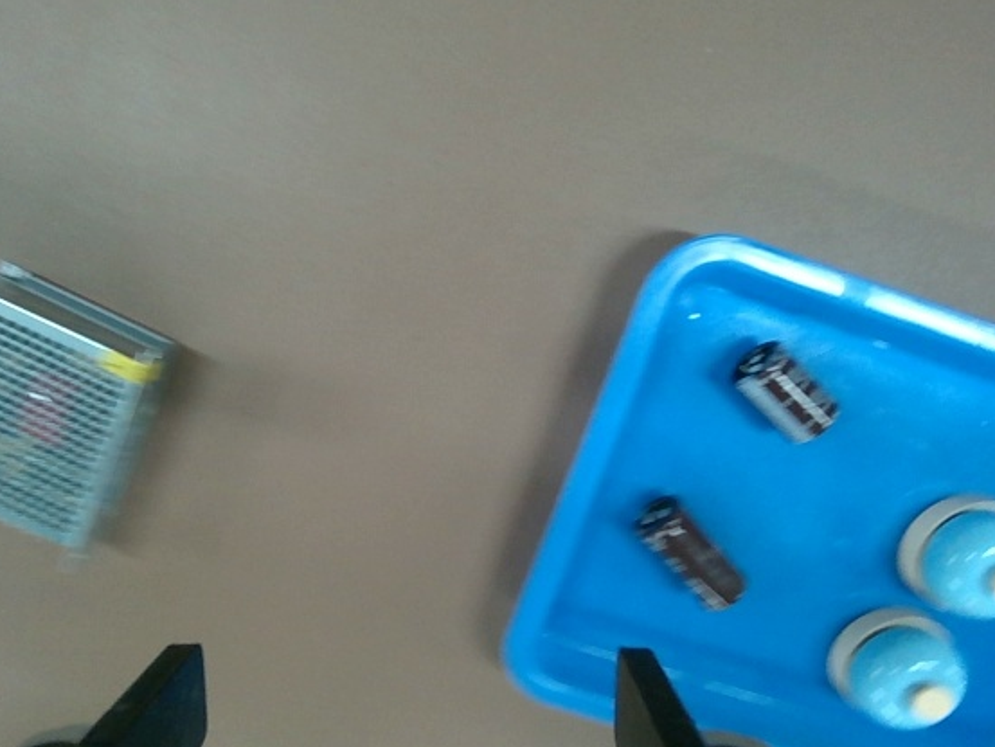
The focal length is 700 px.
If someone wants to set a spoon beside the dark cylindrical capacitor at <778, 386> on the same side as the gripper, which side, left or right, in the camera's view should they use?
Left

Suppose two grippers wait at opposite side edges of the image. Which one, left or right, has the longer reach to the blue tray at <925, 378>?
Left

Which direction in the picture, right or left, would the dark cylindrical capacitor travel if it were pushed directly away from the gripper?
Right

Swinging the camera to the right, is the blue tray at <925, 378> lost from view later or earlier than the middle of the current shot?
Later

